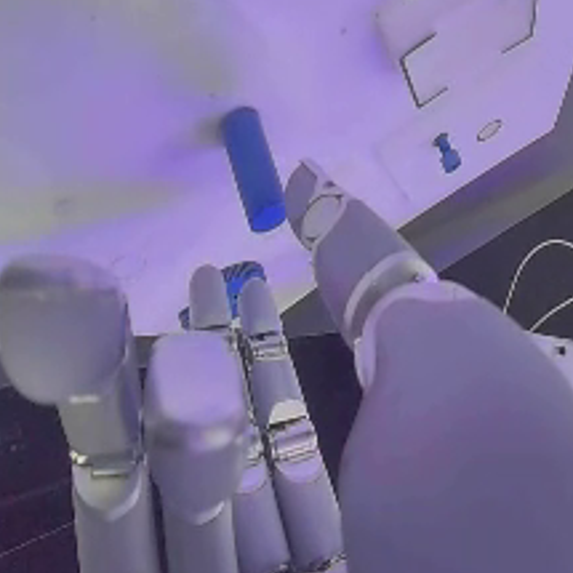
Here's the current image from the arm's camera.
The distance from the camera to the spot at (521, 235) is 0.660 m.
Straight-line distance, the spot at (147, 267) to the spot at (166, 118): 0.102 m.
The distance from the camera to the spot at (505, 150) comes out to 0.292 m.
